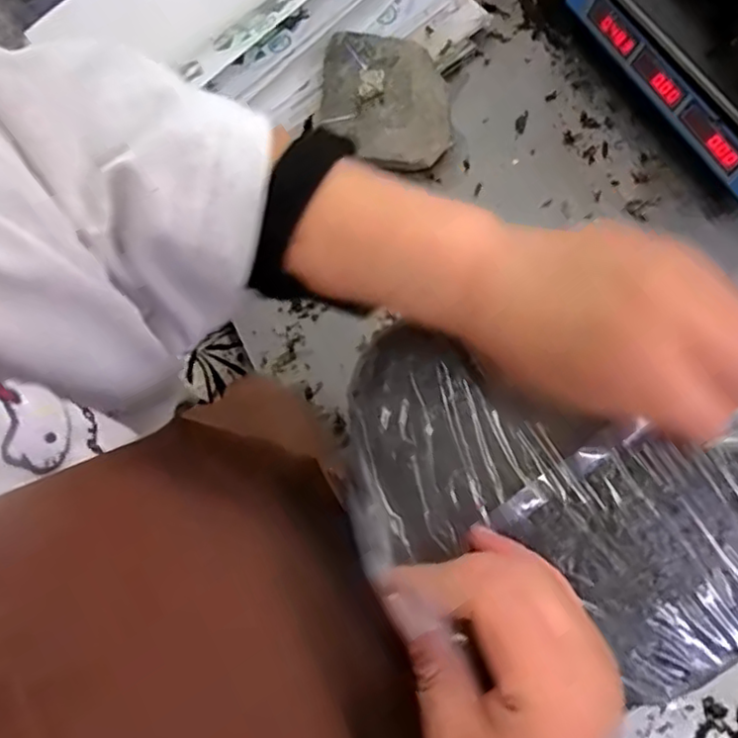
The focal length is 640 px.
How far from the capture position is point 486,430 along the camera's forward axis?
11.38 inches

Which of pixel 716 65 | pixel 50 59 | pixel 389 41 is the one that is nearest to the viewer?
pixel 50 59

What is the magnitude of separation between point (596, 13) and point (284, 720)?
75.0cm

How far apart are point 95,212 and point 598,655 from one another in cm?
24.5

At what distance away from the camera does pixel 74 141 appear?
25.2 cm

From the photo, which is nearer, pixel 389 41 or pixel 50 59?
pixel 50 59

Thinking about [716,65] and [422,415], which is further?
[716,65]

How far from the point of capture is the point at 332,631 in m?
0.29

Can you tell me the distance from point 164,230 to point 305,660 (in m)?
0.17

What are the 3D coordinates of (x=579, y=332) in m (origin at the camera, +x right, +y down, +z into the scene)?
(0.080, -0.014, 0.236)

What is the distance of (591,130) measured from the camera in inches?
28.07

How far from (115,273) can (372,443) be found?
0.443ft

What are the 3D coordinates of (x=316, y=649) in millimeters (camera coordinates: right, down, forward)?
(-19, 108, 275)

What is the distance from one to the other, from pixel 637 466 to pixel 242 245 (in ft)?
0.63

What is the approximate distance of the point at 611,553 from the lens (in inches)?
10.75

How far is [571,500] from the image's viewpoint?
277 millimetres

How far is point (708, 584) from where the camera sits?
0.27 meters

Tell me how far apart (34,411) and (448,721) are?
0.562 ft

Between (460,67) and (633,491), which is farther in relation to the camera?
(460,67)

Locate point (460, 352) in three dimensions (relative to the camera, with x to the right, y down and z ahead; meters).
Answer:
(0.043, -0.008, 0.294)

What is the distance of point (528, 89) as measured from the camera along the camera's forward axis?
2.394 ft

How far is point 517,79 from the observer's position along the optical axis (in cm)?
73.4

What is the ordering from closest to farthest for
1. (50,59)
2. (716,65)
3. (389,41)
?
(50,59), (716,65), (389,41)
